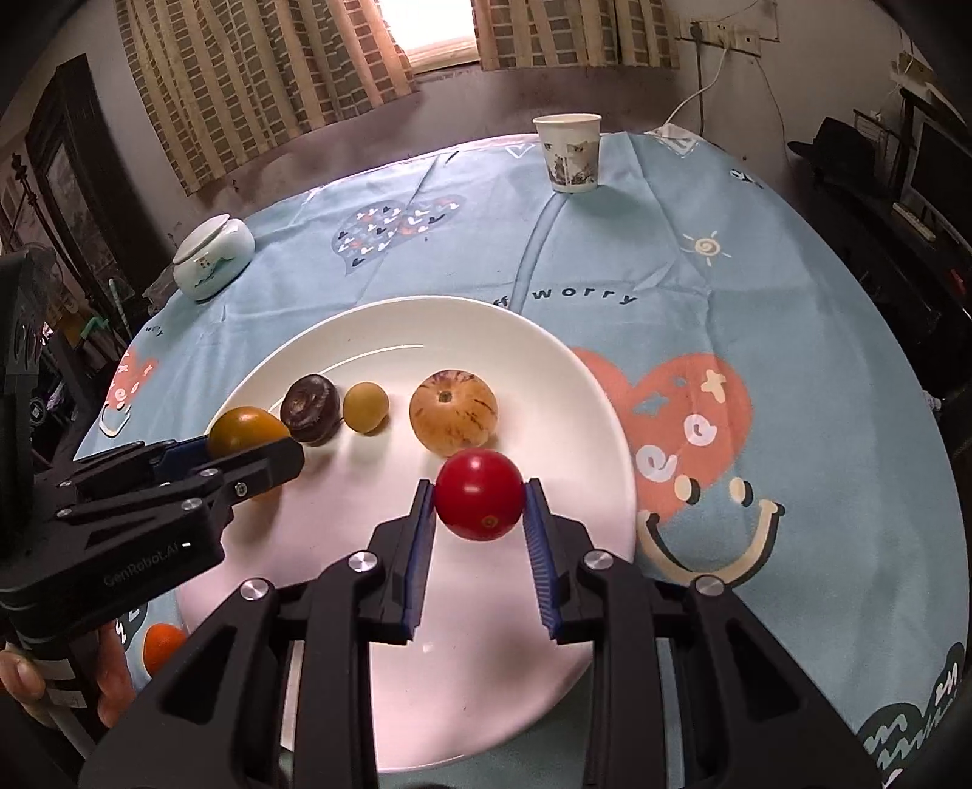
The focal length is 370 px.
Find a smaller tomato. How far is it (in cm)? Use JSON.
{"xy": [480, 494], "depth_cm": 10.8}
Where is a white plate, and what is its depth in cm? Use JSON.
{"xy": [480, 669], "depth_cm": 12.3}
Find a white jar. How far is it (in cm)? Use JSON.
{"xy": [214, 253], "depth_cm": 38.1}
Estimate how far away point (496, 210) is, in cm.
34.6
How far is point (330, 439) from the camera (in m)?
0.211
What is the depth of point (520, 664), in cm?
11.8
